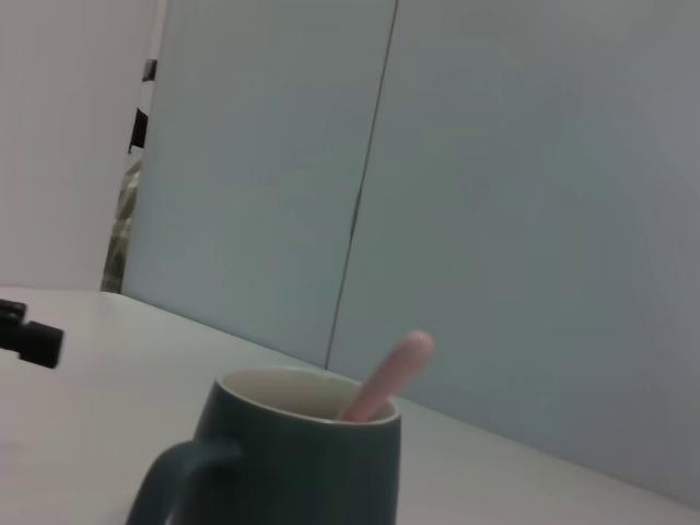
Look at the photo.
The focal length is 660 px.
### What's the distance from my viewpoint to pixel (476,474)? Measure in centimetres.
The camera is 49.0cm from pixel (476,474).

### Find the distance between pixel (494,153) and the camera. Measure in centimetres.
Close to 64.2cm.

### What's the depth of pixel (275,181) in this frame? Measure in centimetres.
It's roughly 80.6cm from the lens.

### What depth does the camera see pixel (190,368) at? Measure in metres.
The depth is 0.618m.

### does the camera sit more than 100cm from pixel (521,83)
No

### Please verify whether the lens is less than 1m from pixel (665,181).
Yes

